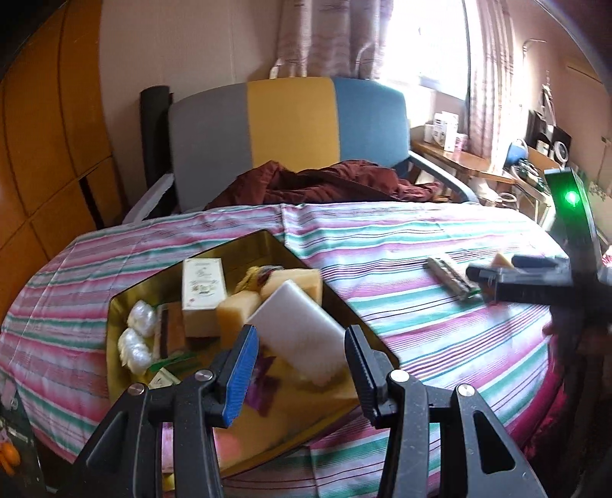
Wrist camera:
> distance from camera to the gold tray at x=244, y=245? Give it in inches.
The depth is 13.5 inches.
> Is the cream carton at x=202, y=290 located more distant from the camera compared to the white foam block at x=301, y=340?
Yes
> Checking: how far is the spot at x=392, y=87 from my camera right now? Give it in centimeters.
Approximately 82.6 centimeters.
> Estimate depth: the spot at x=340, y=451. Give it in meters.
It's about 0.165 meters away.
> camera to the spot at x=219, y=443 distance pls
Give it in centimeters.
The spot at x=219, y=443 sits about 17.3 centimeters away.
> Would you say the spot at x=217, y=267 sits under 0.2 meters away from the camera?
No
